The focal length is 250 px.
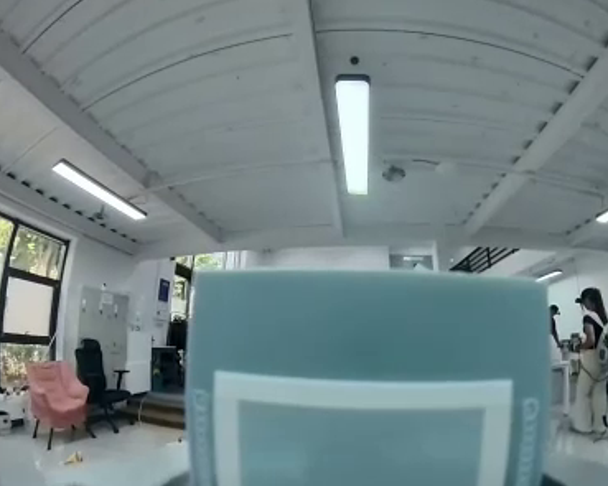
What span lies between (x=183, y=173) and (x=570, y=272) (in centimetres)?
612.2

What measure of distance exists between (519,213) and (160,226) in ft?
17.35

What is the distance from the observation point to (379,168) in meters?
2.53

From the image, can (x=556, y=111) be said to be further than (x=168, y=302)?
No

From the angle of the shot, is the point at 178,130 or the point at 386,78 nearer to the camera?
the point at 386,78

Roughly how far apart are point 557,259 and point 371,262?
3.54 m

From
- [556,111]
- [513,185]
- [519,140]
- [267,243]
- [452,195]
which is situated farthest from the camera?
[267,243]

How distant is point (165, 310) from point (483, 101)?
5571 mm

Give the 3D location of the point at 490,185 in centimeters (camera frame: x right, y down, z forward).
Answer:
(206.2, -78.7, 241.4)

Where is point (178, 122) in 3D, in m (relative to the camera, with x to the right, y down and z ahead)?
(-1.078, -1.046, 2.111)

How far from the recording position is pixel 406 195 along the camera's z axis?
287.6 centimetres

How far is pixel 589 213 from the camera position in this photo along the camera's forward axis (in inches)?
87.08

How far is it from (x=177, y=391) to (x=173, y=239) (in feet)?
8.37

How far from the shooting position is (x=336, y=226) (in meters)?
3.39

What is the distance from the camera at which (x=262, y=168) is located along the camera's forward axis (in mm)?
2656

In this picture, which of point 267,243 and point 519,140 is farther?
point 267,243

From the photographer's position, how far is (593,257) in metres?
2.54

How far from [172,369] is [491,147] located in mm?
5864

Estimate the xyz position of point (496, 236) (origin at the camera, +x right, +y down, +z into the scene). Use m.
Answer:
(2.875, -0.255, 3.130)

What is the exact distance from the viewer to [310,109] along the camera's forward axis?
196.2 centimetres

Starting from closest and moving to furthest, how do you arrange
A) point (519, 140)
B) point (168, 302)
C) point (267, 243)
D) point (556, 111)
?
1. point (556, 111)
2. point (519, 140)
3. point (267, 243)
4. point (168, 302)

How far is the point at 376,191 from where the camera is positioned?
9.487ft

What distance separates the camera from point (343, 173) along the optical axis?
8.515ft
